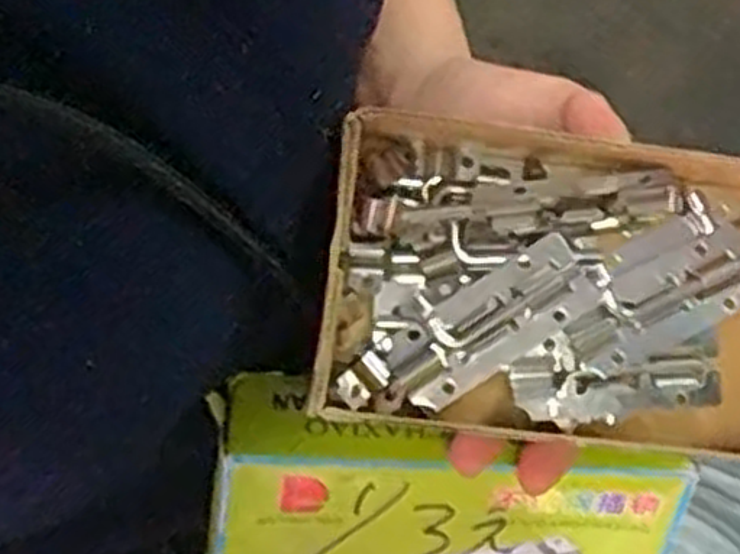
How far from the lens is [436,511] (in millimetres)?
353

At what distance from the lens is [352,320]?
32.9 centimetres

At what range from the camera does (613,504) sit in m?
0.356

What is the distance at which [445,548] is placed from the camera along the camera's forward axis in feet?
1.193

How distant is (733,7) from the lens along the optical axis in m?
1.532

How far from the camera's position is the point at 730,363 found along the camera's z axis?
1.071 feet

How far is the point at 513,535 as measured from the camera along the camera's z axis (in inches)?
14.28

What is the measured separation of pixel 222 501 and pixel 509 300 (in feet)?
0.369

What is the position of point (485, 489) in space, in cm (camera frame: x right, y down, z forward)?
(3.9, 7.1, 34.9)

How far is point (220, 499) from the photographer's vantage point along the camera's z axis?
1.124 feet

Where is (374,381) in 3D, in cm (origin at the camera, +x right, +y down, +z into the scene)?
(0.2, 3.2, 32.1)

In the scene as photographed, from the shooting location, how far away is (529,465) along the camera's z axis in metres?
0.327

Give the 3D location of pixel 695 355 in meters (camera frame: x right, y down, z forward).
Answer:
(0.106, 0.026, 0.326)

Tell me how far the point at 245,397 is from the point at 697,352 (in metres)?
0.150
